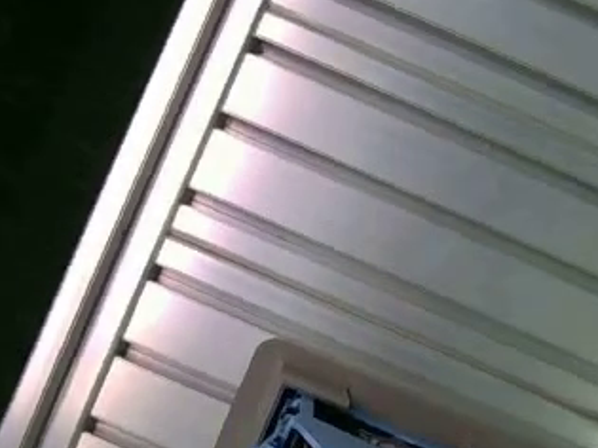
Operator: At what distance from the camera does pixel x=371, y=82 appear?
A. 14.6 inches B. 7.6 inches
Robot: A
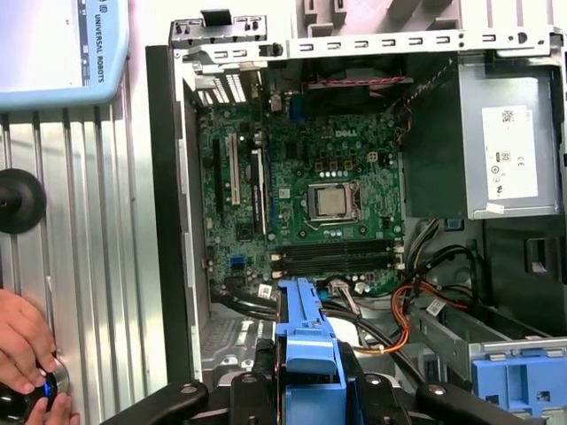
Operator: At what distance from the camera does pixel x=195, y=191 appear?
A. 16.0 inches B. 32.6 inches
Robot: A
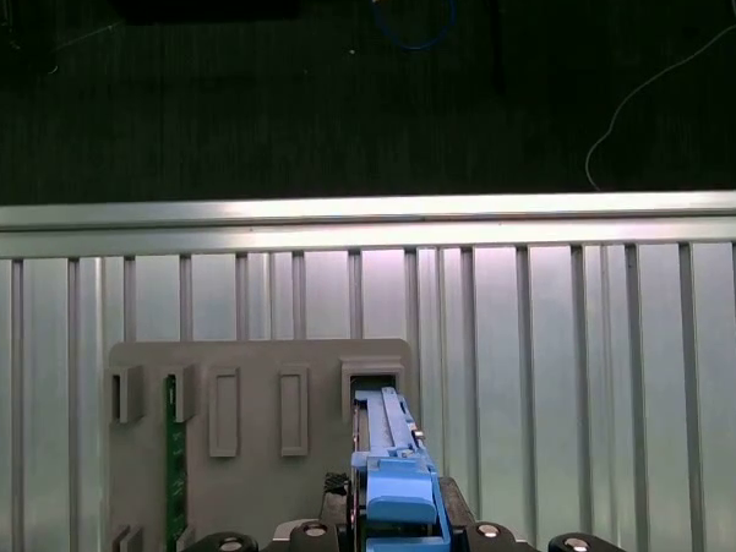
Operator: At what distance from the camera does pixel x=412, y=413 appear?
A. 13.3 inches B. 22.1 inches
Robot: A
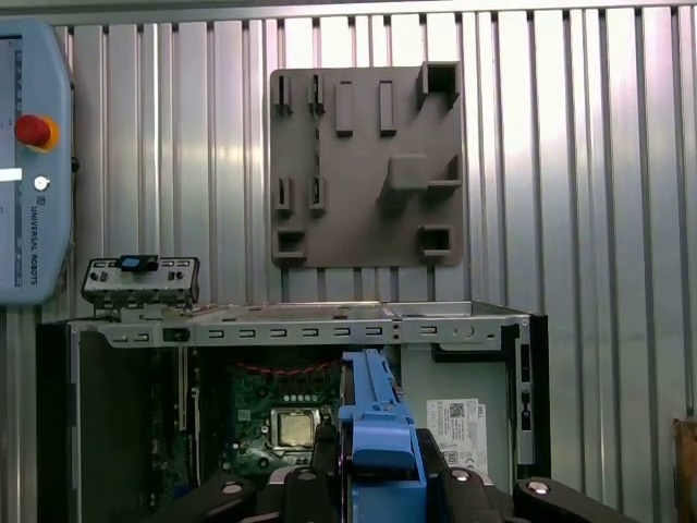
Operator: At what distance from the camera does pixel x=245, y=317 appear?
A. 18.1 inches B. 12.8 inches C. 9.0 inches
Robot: B
